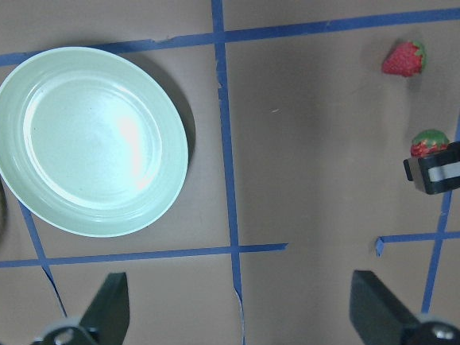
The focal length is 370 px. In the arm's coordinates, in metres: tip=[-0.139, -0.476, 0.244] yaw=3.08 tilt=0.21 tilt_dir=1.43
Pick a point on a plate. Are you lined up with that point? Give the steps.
Plate: pixel (88, 138)
Where the gripper would land: (231, 131)
Gap right in the image: about -0.146 m
Gap up in the image: about -0.004 m
Image right, in the arm's axes = (cos(yaw), sin(yaw)) = (cos(3.08), sin(3.08)) = (-0.998, 0.062)
Image up, in the arm's axes = (-sin(yaw), cos(yaw)) = (-0.062, -0.998)
Move = gap right * image right + gap up * image up = -0.146 * (-0.998, 0.062) + (-0.004) * (-0.062, -0.998) = (0.146, -0.005) m
Goal = tip + move = (-0.139, -0.476) + (0.146, -0.005) = (0.007, -0.481) m
Length of the move = sqrt(0.146^2 + (-0.005)^2) = 0.146 m
Lined up (within 0.02 m)? 0.146 >= 0.02, so no
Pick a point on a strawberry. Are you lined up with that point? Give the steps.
Strawberry: pixel (406, 61)
Where the gripper would land: (231, 131)
Gap right in the image: about 0.152 m
Gap up in the image: about 0.067 m
Image right, in the arm's axes = (cos(yaw), sin(yaw)) = (cos(3.08), sin(3.08)) = (-0.998, 0.062)
Image up, in the arm's axes = (-sin(yaw), cos(yaw)) = (-0.062, -0.998)
Move = gap right * image right + gap up * image up = 0.152 * (-0.998, 0.062) + 0.067 * (-0.062, -0.998) = (-0.156, -0.057) m
Goal = tip + move = (-0.139, -0.476) + (-0.156, -0.057) = (-0.295, -0.533) m
Length of the move = sqrt((-0.156)^2 + (-0.057)^2) = 0.166 m
Lined up (within 0.02 m)? 0.166 >= 0.02, so no
